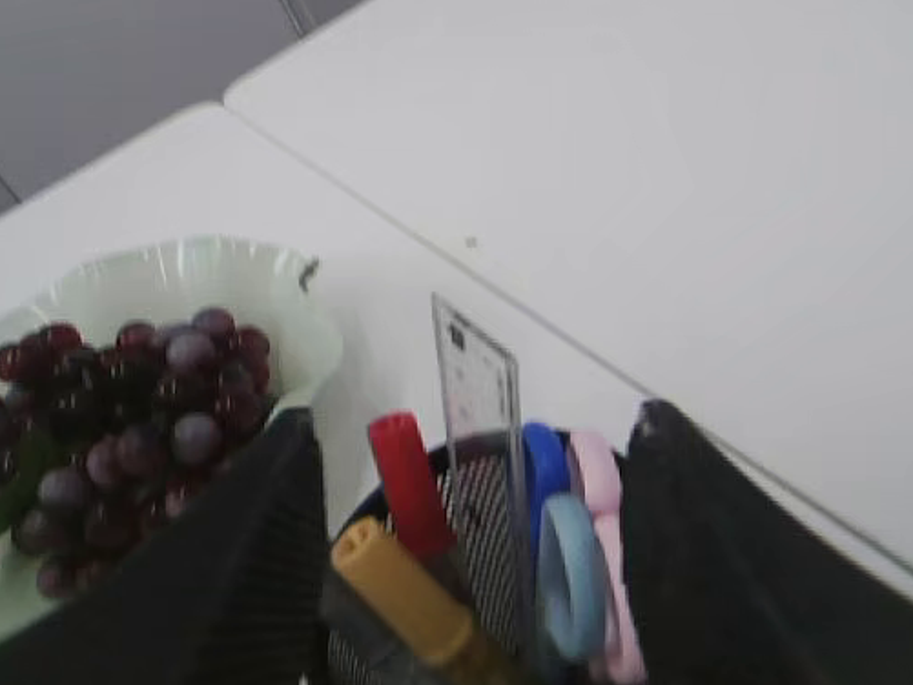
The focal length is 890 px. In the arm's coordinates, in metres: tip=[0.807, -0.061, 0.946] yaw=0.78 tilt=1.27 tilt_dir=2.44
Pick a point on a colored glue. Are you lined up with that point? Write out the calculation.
Colored glue: pixel (574, 578)
Spot straight below the gripper: (564, 630)
Error right in the image ≈ 0.004 m
Error up in the image ≈ 0.006 m
Image right, in the arm's axes = (cos(yaw), sin(yaw)) = (cos(0.78), sin(0.78)) = (0.711, 0.703)
Image up, in the arm's axes = (-sin(yaw), cos(yaw)) = (-0.703, 0.711)
Move = error right × image right + error up × image up = 0.004 × (0.711, 0.703) + 0.006 × (-0.703, 0.711) = (-0.001, 0.007) m
New position = tip + move = (0.807, -0.061) + (-0.001, 0.007) = (0.806, -0.054) m
Length of the move = √((-0.001)² + 0.007²) = 0.007 m
Lined up (within 0.02 m)? 0.007 < 0.02, so yes
